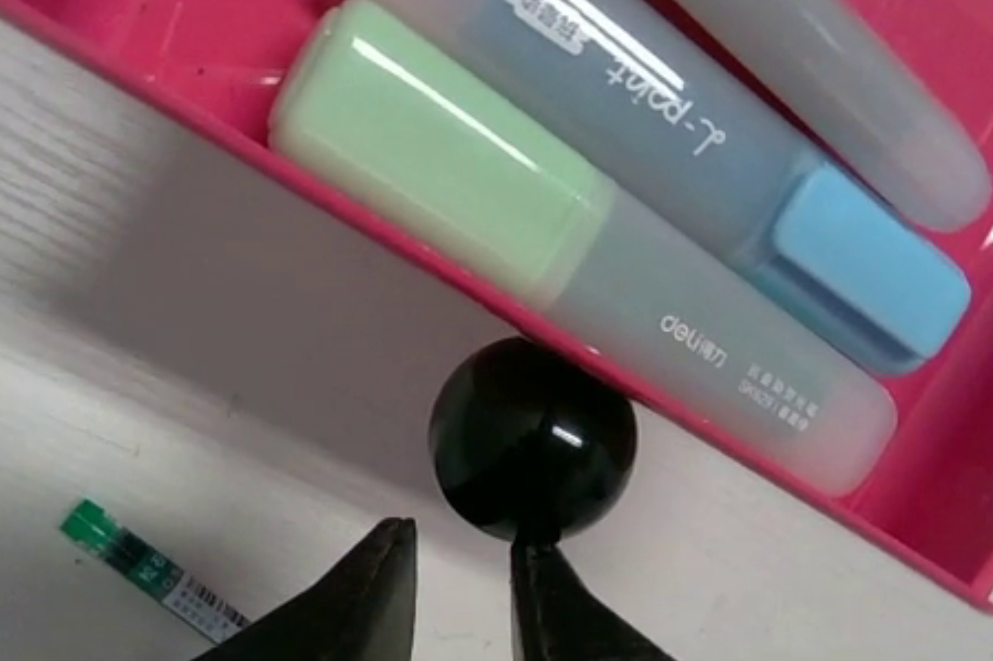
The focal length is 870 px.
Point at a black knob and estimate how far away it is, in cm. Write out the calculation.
Position in the image: (531, 443)
Endpoints: (439, 396), (615, 499)
Span in the image = √((615 − 439)² + (499 − 396)²) = 204 px
Physical span ≈ 3.3 cm
Distance from the camera = focal length × physical span / span in the image = 870 × 3.3 / 204 = 14.1 cm
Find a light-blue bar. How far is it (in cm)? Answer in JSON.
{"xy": [686, 127], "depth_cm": 12.9}
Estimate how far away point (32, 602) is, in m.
0.203
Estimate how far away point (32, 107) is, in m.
0.198
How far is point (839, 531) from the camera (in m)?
0.309
